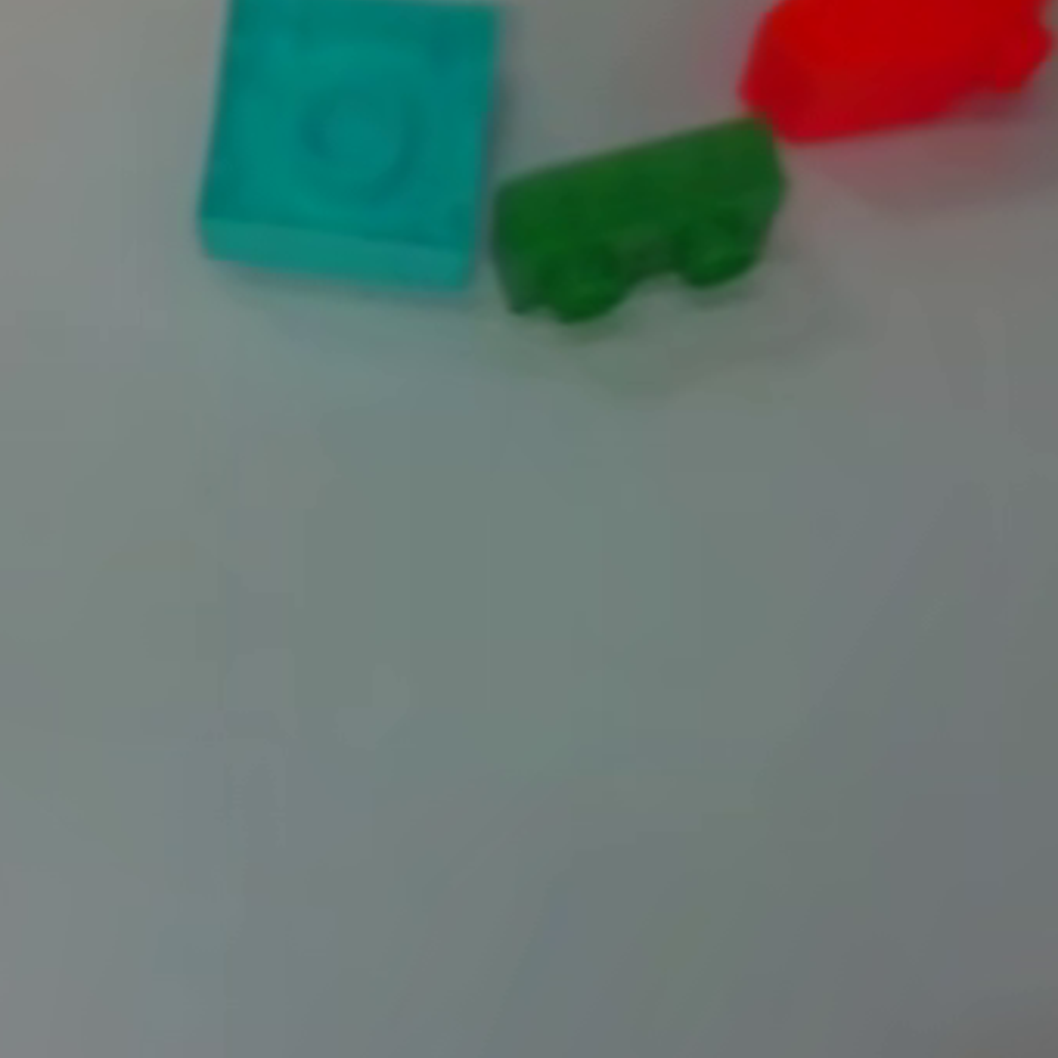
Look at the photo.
Question: If this picture were rotated 90 degrees clockwise, which of the green block at pixel [684, 206] or the red block at pixel [916, 20] would be further left?
Answer: the green block

Question: If the arm swaps the places of the green block at pixel [684, 206] and the red block at pixel [916, 20], which way does the green block at pixel [684, 206] travel in the image, left or right?
Answer: right

Question: If the box drawn around the green block at pixel [684, 206] is expanded until it covers the red block at pixel [916, 20] too, which vertical edge of the box stays where it was, the left or right one?
Answer: left

